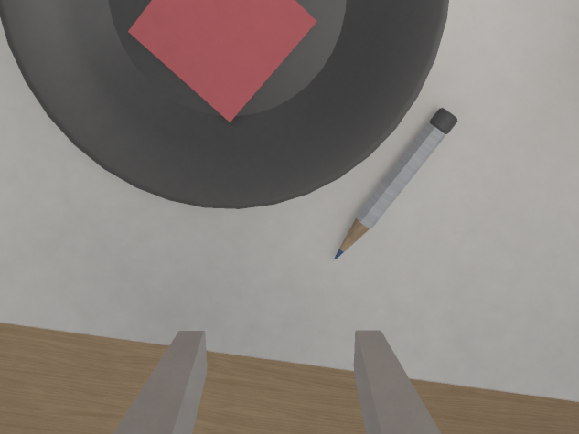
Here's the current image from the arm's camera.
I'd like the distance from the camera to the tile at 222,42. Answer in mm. About 222 millimetres from the camera.
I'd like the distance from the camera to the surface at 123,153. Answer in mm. About 229 millimetres from the camera.
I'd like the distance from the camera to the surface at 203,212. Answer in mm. About 256 millimetres from the camera.
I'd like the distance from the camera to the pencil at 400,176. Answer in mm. About 238 millimetres from the camera.
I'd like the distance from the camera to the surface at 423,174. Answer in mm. About 248 millimetres from the camera.
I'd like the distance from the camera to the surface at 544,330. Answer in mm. About 272 millimetres from the camera.
